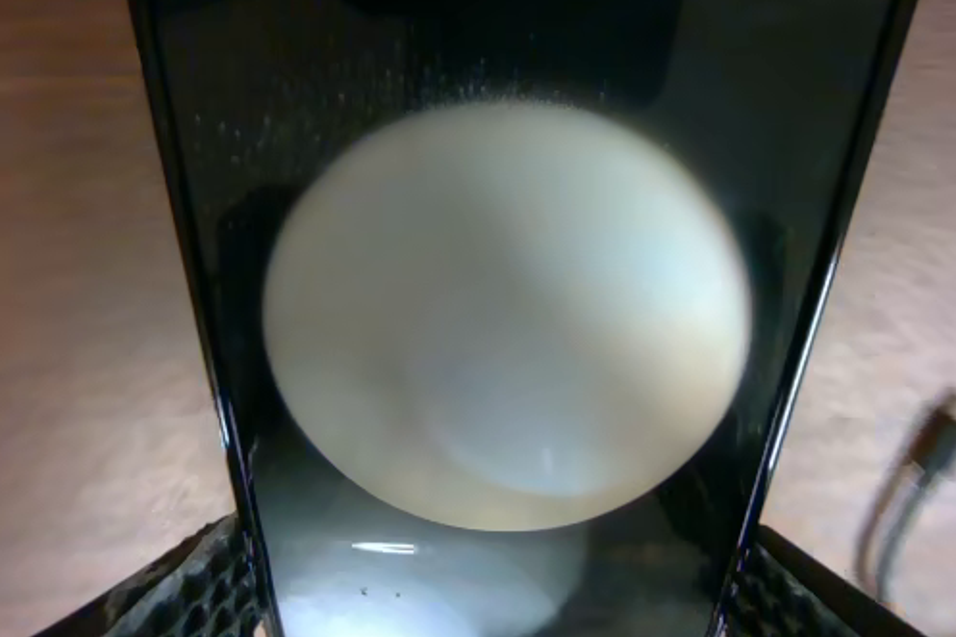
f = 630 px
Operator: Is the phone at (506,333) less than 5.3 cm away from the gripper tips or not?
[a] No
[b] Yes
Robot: b
